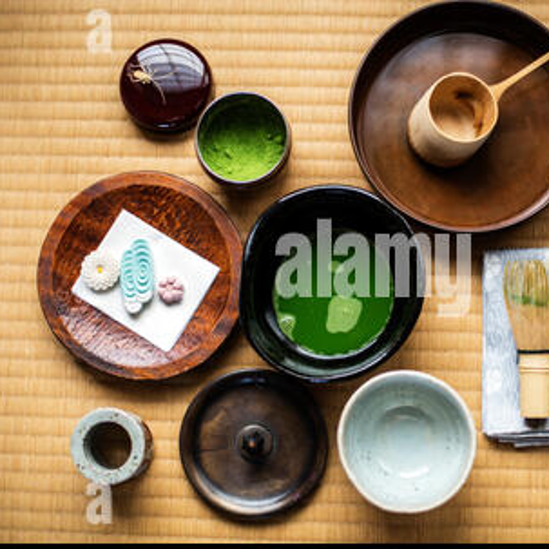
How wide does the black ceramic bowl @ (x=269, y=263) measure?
Close to 12.5 cm.
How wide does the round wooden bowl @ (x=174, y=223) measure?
Close to 14.8 cm.
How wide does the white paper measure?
Close to 8.0 cm.
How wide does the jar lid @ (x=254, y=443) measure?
Close to 10.3 cm.
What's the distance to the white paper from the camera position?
Estimated at 58.3 cm.
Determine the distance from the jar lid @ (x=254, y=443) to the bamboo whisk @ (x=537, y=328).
Just about 21.1 cm.
